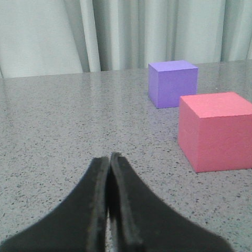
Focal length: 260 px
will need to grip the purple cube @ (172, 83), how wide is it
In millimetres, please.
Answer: About 80 millimetres.
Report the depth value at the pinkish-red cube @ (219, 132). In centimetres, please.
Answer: About 23.4 centimetres.
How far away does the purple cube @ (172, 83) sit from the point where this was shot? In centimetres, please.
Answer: About 38.7 centimetres.
